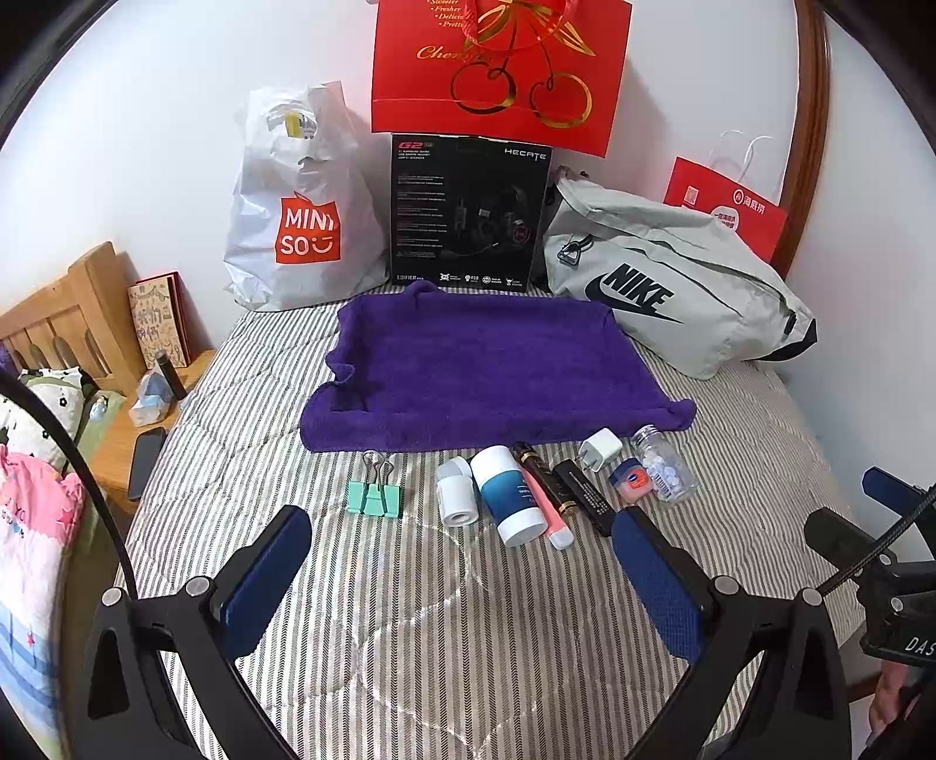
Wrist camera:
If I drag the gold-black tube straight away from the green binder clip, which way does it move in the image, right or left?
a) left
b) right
b)
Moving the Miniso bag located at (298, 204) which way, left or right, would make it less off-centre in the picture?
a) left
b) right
b)
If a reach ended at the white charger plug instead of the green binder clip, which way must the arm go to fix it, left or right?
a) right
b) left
b)
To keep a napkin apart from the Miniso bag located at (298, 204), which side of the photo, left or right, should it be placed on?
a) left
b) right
b)
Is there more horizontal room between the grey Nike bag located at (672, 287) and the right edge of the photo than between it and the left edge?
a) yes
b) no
b)
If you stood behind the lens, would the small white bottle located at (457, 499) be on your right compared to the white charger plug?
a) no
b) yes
a)
